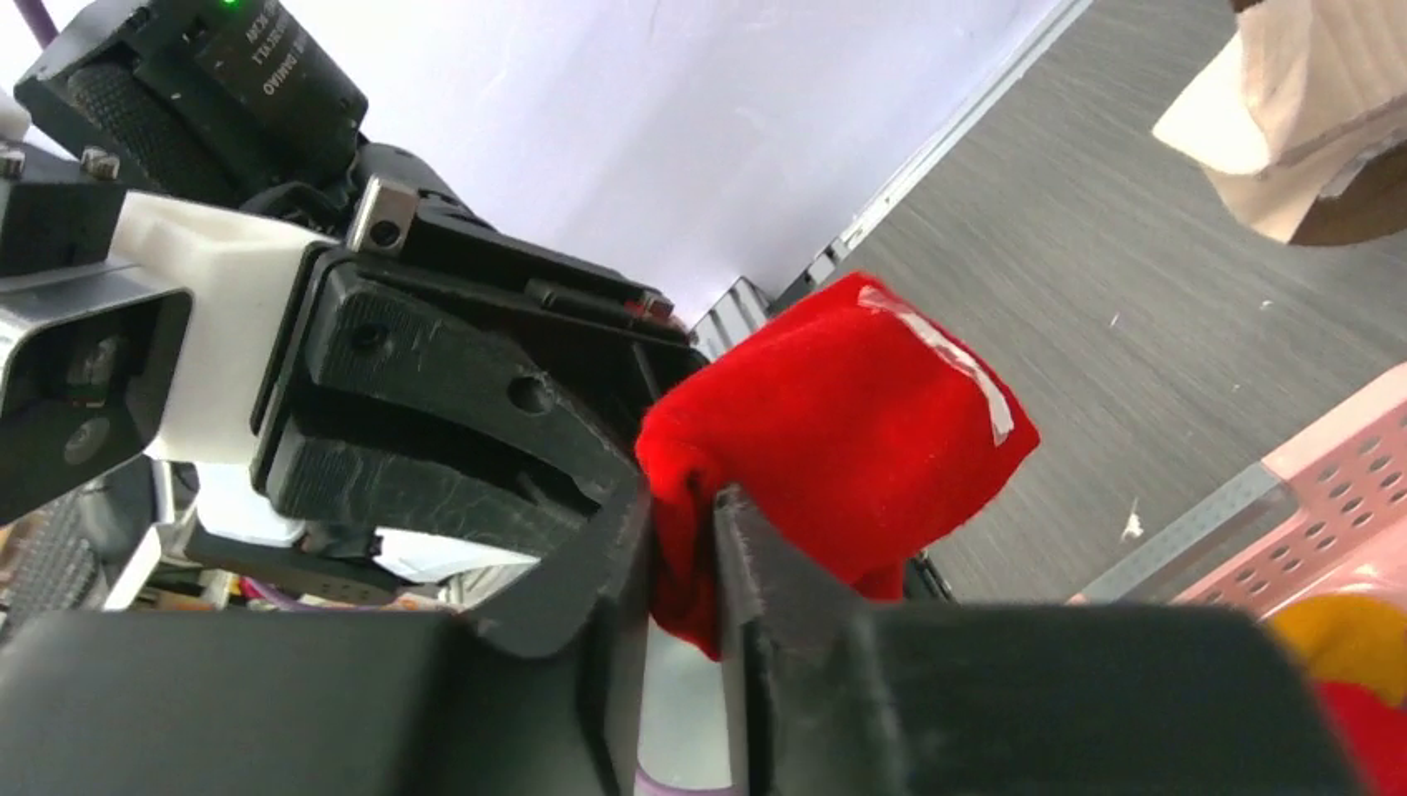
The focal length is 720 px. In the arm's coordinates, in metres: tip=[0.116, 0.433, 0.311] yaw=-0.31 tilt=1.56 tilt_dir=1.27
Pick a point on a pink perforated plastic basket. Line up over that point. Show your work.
Pink perforated plastic basket: pixel (1336, 548)
Spot straight below the gripper: (1167, 744)
Gap right in the image: about 0.090 m
Gap up in the image: about 0.055 m
Image right, in the arm's axes = (cos(yaw), sin(yaw)) = (cos(-0.31), sin(-0.31)) = (0.952, -0.305)
Image up, in the arm's axes = (-sin(yaw), cos(yaw)) = (0.305, 0.952)
Move = gap right * image right + gap up * image up = 0.090 * (0.952, -0.305) + 0.055 * (0.305, 0.952) = (0.102, 0.025) m
Target = tip + move = (0.116, 0.433) + (0.102, 0.025) = (0.218, 0.458) m
Length of the move = sqrt(0.102^2 + 0.025^2) = 0.105 m
Lined up to begin with (within 0.02 m)? 0.105 >= 0.02, so no
